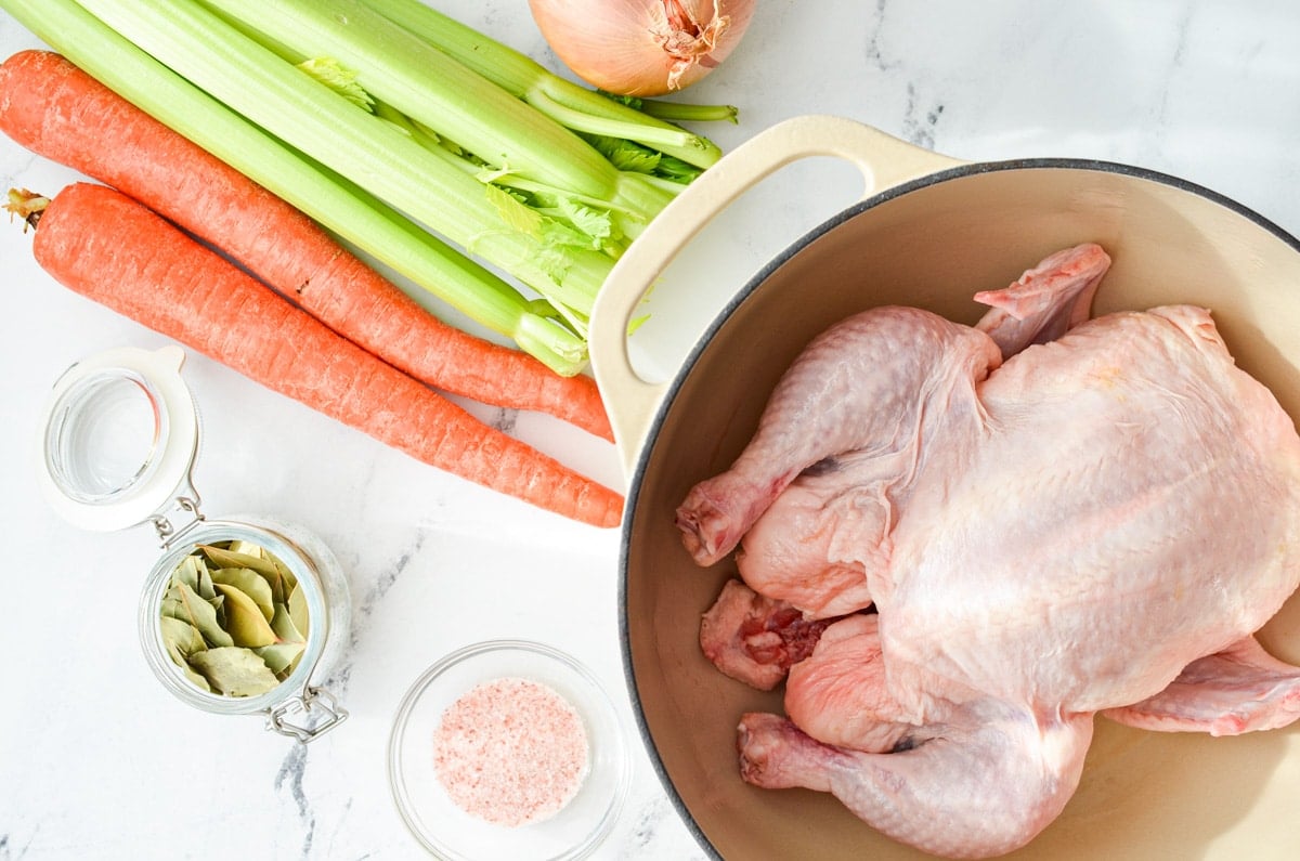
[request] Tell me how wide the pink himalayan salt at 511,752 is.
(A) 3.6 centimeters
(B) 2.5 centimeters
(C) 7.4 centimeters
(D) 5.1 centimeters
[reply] (D)
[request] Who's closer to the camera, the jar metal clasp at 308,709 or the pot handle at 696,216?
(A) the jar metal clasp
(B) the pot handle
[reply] (B)
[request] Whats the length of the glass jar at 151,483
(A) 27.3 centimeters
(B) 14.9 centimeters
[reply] (B)
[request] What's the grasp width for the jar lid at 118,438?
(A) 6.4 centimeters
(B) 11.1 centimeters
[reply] (A)
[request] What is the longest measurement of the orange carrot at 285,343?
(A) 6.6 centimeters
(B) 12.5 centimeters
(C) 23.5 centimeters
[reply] (C)
